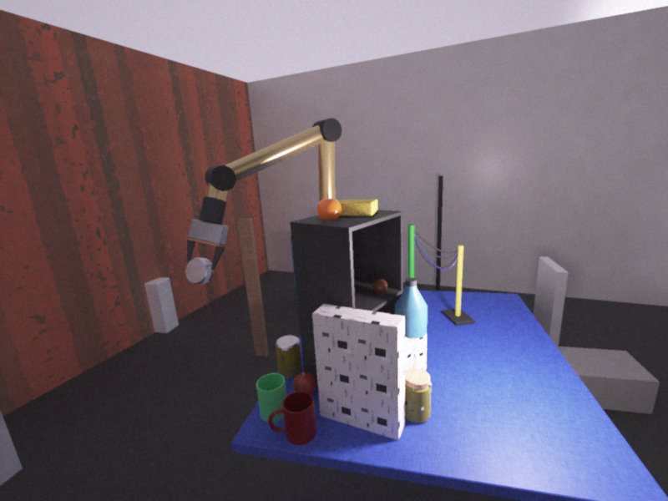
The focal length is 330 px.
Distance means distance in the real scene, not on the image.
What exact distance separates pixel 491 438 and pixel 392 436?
22.5 cm

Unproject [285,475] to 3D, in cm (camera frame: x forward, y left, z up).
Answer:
(163.4, 24.1, -110.9)

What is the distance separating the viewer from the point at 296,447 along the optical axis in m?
0.77

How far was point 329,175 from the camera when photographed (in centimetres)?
120.8

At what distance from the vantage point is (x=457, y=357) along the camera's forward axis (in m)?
1.07

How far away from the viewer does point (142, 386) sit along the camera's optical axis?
2.38m

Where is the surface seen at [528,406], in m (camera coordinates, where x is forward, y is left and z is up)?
(0.852, -0.501, -0.400)

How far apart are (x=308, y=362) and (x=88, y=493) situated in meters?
1.53

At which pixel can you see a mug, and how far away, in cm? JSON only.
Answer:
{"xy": [299, 422], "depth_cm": 75.8}

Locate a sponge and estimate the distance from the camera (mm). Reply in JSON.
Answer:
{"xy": [358, 208], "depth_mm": 871}

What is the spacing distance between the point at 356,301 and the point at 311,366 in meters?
0.24

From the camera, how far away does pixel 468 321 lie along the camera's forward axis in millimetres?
1272

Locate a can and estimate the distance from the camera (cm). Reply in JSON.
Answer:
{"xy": [289, 356], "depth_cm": 99.6}

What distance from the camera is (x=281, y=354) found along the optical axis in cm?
99.7

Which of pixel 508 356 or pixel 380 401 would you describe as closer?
pixel 380 401

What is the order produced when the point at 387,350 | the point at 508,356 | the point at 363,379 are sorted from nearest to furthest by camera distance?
the point at 387,350, the point at 363,379, the point at 508,356

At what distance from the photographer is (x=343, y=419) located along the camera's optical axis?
82.9 centimetres

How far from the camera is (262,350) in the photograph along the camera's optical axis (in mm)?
2643

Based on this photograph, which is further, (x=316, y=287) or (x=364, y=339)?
(x=316, y=287)

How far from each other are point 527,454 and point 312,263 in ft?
2.10
